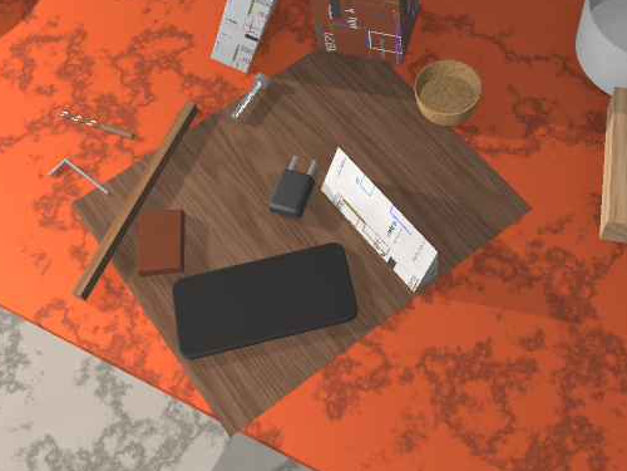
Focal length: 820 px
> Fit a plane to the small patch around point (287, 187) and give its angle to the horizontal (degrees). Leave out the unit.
0
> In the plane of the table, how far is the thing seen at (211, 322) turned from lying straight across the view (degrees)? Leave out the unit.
11
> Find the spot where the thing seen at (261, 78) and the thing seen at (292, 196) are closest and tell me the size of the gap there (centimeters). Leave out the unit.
7.3
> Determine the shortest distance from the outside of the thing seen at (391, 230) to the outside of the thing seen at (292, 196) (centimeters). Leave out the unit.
0.7
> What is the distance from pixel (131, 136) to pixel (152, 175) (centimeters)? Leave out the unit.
5.7
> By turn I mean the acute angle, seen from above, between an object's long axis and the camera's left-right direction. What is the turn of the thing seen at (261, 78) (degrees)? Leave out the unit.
58
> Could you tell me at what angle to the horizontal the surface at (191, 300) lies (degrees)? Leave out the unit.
0
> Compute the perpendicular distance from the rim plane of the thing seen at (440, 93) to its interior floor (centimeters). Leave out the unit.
2.1
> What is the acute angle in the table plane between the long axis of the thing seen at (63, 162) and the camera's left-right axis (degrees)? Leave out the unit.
41
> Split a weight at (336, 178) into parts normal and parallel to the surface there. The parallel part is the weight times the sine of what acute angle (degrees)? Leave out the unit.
60
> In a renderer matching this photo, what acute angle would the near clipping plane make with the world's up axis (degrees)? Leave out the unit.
63
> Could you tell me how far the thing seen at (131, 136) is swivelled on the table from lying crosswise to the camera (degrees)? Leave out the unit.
23
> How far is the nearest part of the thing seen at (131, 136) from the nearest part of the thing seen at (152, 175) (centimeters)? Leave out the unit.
3.5
